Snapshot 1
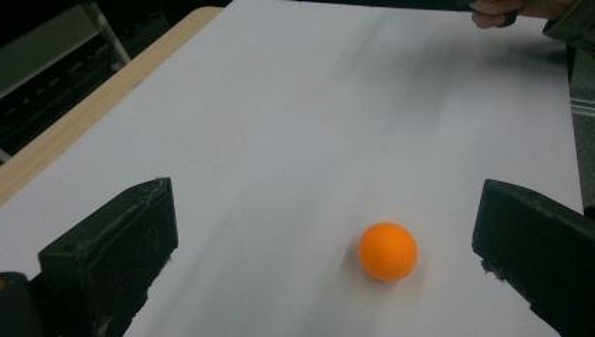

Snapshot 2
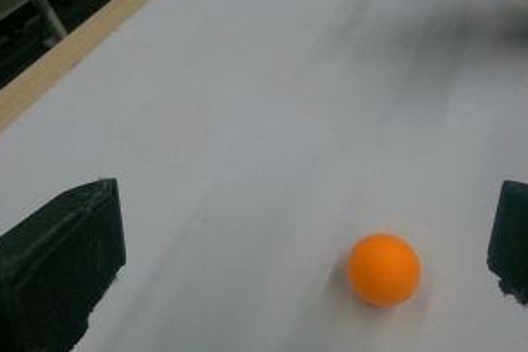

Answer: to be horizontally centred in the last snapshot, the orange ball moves left.
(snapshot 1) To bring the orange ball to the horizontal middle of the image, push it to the left.
